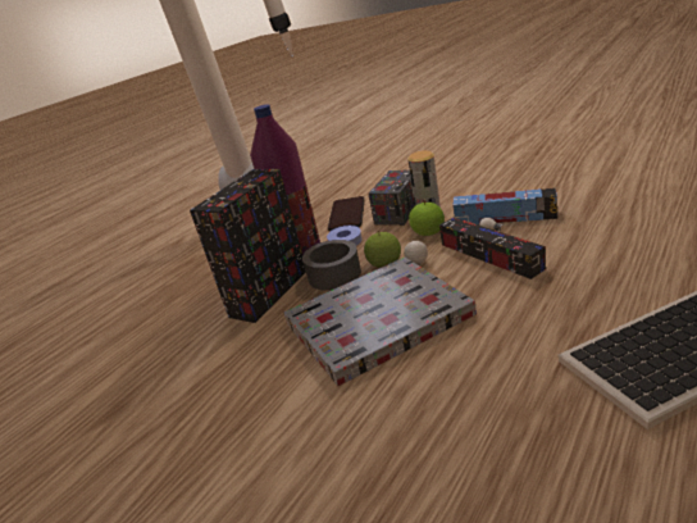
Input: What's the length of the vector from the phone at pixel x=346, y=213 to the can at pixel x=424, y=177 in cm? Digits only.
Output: 21.6
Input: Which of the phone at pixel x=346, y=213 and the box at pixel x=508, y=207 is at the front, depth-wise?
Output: box
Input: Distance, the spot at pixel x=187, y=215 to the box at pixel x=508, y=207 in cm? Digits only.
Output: 84.0
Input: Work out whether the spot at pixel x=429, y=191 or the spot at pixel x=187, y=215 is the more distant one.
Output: spot at pixel x=187, y=215
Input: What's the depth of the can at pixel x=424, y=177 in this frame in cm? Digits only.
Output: 105.7
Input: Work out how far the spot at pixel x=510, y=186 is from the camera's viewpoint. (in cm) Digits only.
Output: 116.6
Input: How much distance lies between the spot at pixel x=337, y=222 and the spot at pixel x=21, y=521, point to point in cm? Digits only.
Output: 76.5
